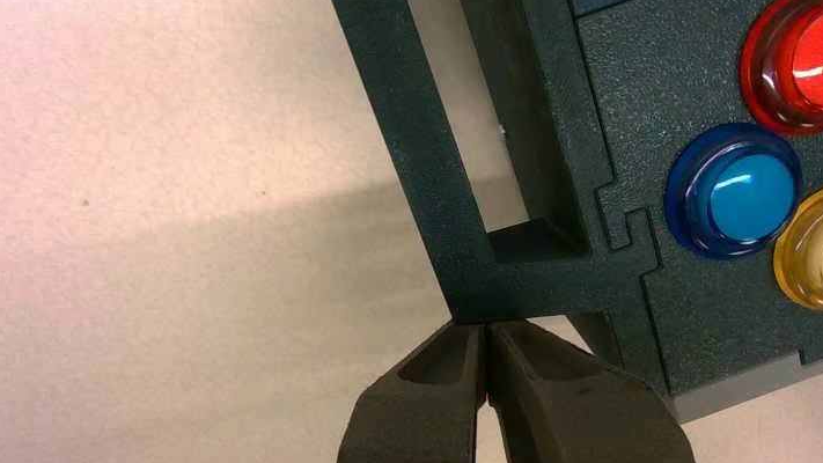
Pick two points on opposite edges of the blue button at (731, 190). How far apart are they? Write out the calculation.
Physical span ≈ 3.2 cm
Opposite edges: (696, 253), (766, 130)
Span in pixels = √((766 - 696)² + (253 - 130)²) = 142 px
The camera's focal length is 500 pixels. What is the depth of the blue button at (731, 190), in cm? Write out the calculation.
Distance = focal length · physical span / span in pixels = 500 · 3.2 / 142 = 11.3 cm
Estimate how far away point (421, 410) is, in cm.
7.9
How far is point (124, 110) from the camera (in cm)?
18.3
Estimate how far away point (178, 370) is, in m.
0.211
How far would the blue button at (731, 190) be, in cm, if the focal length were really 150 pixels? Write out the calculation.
Distance = focal length · physical span / span in pixels = 150 · 3.2 / 142 = 3.4 cm
